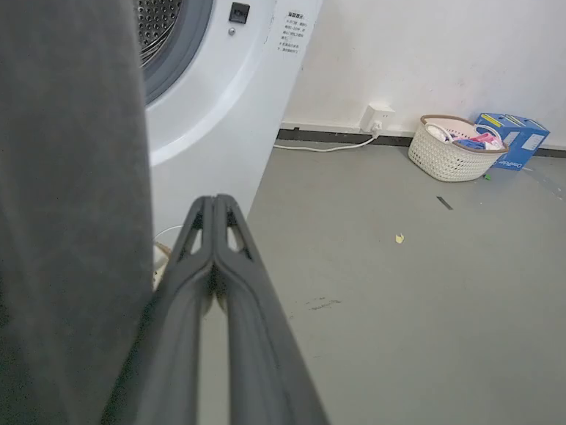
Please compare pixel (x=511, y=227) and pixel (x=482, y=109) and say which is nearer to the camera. pixel (x=511, y=227)
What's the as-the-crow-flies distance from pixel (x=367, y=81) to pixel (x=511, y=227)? 0.64 m
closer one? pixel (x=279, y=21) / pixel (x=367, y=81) pixel (x=279, y=21)
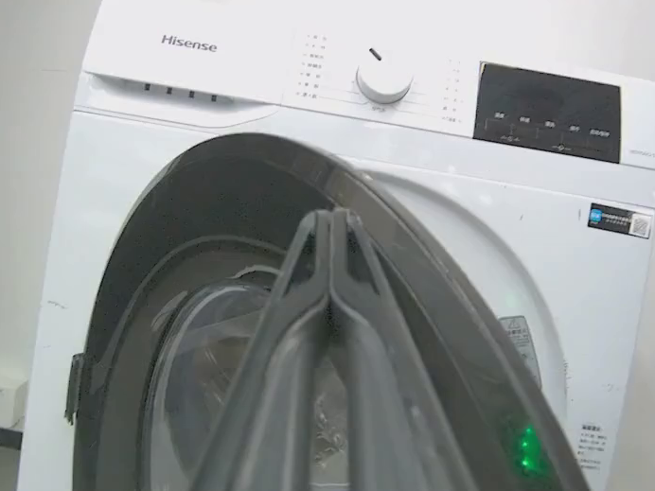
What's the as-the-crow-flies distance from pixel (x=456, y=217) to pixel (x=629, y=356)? 0.23 m
